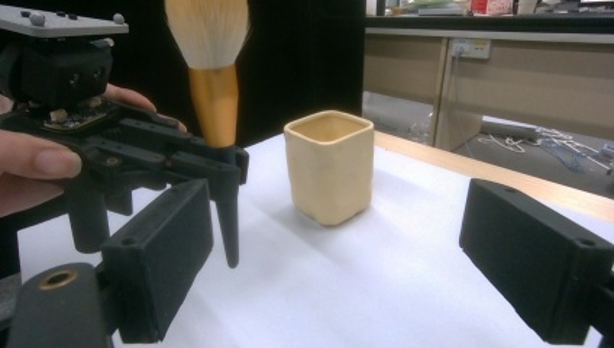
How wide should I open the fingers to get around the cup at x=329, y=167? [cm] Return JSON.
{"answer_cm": 9.5}

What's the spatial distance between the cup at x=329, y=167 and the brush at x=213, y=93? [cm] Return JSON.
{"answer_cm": 18.0}

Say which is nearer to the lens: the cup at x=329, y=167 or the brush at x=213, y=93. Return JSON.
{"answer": "brush"}

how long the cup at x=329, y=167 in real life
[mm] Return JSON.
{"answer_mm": 141}

